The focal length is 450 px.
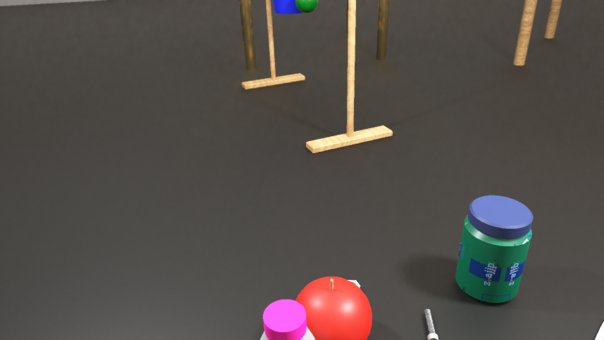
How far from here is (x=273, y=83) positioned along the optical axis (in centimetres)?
111.7

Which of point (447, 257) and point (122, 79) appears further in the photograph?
point (122, 79)

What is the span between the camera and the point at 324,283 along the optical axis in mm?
393

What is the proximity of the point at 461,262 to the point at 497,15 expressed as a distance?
171.8cm

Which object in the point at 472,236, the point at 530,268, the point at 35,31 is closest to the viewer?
the point at 472,236

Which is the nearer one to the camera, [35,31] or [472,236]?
[472,236]

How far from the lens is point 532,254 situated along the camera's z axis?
0.515 metres

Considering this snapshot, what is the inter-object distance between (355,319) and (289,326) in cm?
8.9

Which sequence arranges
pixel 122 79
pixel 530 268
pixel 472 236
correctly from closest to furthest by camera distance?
pixel 472 236 < pixel 530 268 < pixel 122 79

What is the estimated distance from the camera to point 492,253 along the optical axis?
41.8cm

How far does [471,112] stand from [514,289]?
54.0 cm

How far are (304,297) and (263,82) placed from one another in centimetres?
79.7

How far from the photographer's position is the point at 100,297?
0.479m

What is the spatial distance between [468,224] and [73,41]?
5.644 ft

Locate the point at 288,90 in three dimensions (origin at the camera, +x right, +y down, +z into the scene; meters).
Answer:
(-0.033, -0.192, 1.078)

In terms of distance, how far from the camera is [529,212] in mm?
422

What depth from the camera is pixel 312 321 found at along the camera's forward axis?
1.216 feet

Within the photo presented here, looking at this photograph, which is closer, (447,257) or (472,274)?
(472,274)

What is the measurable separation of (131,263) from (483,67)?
1.028 m

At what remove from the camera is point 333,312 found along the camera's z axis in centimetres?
36.9

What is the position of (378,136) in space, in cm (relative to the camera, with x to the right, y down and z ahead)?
(13.9, -6.0, 80.7)

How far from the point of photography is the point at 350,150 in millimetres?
776

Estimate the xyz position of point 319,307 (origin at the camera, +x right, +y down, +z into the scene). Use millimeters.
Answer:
(14, 115, 373)
